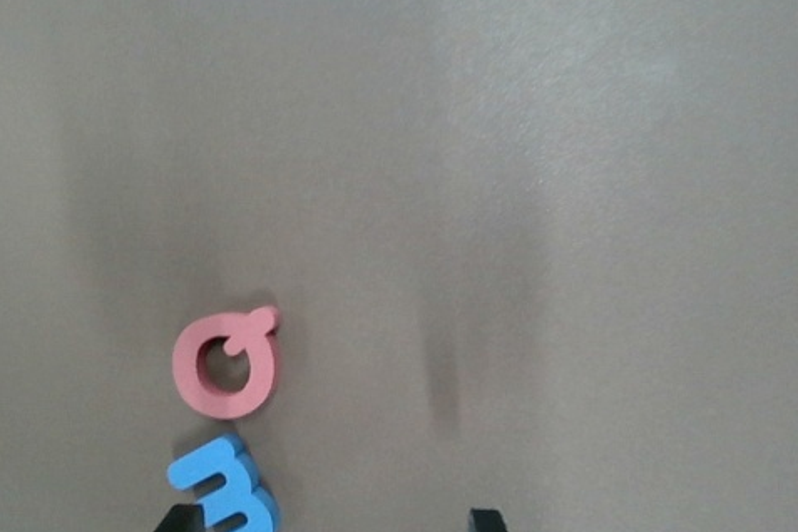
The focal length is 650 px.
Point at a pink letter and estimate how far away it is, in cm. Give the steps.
Pixel: (246, 332)
Opposite edges: (225, 313), (225, 419)
Size in pixels = 419 - 313 = 106 px
Real size: about 3.2 cm
Distance from the camera = focal length * real size / size in pixels = 650 * 3.2 / 106 = 19.6 cm
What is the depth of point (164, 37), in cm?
20.1
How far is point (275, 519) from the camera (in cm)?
20.2
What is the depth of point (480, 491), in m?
0.20
